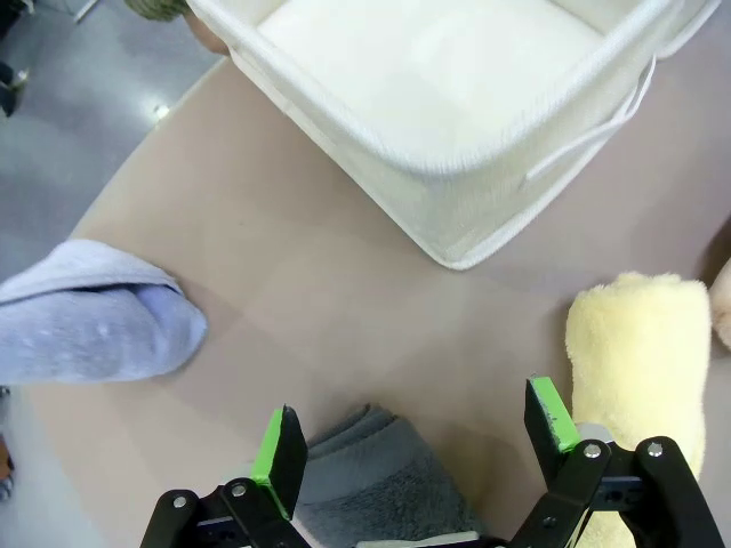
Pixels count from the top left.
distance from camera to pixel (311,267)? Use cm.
Pixel (311,267) sits about 27.8 centimeters away.
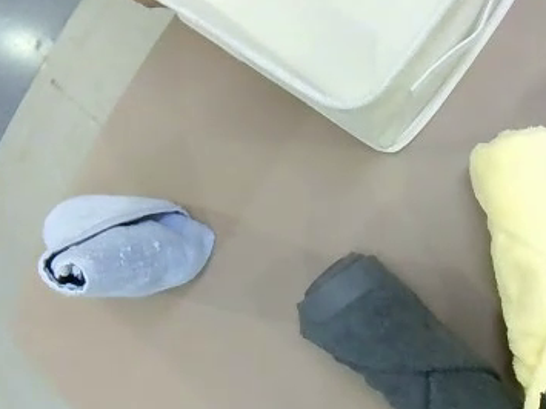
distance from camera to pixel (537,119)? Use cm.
Pixel (537,119) sits about 42.2 centimeters away.
